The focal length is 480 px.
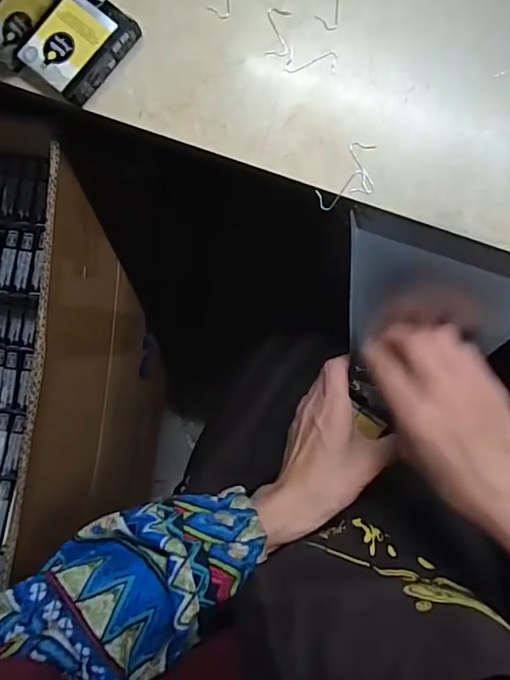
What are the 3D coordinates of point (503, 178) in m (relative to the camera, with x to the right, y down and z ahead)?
(0.160, -0.105, 0.295)

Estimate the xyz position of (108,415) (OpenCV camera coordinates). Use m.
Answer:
(-0.160, 0.077, 0.557)

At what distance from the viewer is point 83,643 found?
1.074 ft

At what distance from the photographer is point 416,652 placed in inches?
9.43

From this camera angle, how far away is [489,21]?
292 millimetres

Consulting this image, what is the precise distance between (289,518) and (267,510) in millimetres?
16

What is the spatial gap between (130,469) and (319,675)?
46.5 cm

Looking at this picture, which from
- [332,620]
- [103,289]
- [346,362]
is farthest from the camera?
[103,289]

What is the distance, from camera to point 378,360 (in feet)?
1.170

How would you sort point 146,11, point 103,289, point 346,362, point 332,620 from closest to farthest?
point 332,620
point 146,11
point 346,362
point 103,289

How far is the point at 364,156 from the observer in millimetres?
306

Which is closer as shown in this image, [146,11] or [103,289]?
[146,11]

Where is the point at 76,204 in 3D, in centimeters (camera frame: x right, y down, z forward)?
(-15.6, -12.2, 41.5)

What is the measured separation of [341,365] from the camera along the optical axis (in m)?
0.405

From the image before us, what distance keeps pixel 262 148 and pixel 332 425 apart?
0.216 m

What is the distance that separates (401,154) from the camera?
30.4 cm

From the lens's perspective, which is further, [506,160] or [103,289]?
[103,289]

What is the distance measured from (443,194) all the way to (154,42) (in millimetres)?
231

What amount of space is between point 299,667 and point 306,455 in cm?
15.2

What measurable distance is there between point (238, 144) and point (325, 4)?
116mm

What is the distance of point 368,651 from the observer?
0.253 m

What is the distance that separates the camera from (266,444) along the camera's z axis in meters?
0.512
